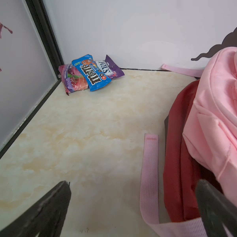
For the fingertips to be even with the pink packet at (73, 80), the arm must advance 29.6 cm.
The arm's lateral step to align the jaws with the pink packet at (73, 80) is 15.1 cm to the left.
